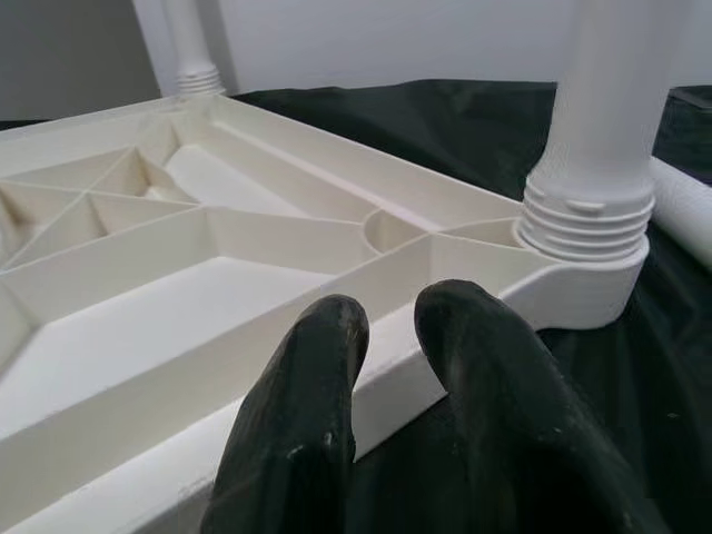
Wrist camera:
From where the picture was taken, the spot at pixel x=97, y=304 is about 8.4 in away.
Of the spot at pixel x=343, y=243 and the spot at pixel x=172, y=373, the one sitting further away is the spot at pixel x=343, y=243.
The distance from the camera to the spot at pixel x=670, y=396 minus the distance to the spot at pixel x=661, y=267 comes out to -2.4 in.
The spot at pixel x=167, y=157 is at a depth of 15.8 in.
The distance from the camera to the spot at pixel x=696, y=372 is 5.8 in.
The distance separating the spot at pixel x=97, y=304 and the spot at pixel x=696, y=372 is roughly 9.6 in.
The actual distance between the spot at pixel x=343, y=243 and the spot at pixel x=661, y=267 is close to 5.6 in.
